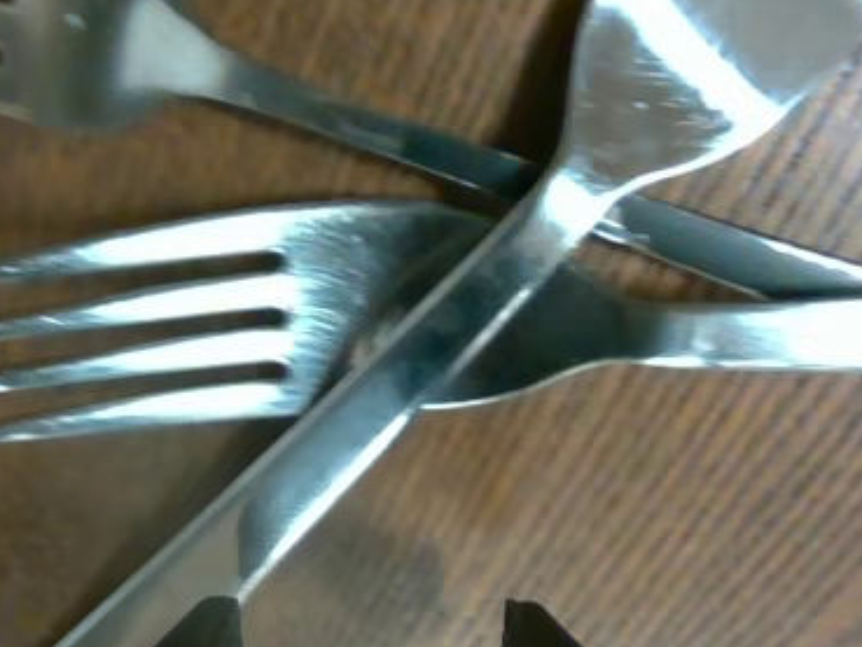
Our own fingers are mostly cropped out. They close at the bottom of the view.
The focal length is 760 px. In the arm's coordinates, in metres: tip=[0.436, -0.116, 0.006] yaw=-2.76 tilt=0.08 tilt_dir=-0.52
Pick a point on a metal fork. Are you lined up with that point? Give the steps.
Metal fork: pixel (365, 253)
Going straight down, the gripper lands at: (366, 568)
Error right in the picture ≈ -0.001 m
Error up in the picture ≈ 0.047 m
Picture right, in the arm's axes = (cos(yaw), sin(yaw)) = (cos(-2.76), sin(-2.76)) = (-0.928, -0.372)
Picture up, in the arm's axes = (-sin(yaw), cos(yaw)) = (0.372, -0.928)
Move = error right × picture right + error up × picture up = -0.001 × (-0.928, -0.372) + 0.047 × (0.372, -0.928) = (0.018, -0.043) m
New position = tip + move = (0.436, -0.116) + (0.018, -0.043) = (0.454, -0.159) m
Distance to move = √(0.018² + (-0.043)²) = 0.047 m
Lined up (within 0.02 m)? 0.047 ≥ 0.02, so no
